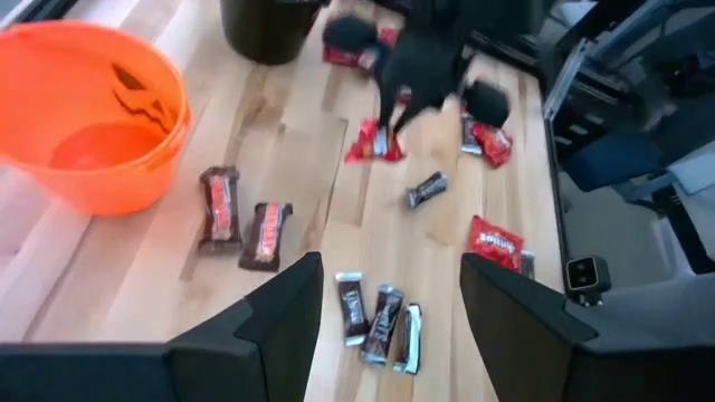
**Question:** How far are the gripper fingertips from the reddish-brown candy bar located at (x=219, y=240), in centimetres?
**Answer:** 29.7

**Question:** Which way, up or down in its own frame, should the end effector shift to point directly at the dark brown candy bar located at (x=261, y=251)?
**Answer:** down

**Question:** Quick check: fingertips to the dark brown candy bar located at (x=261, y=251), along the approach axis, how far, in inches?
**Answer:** 9.3

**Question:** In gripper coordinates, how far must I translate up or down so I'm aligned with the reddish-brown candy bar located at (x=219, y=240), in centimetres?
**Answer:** 10.3 down

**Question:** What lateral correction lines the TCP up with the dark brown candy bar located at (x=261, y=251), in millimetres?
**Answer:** 113 to the left

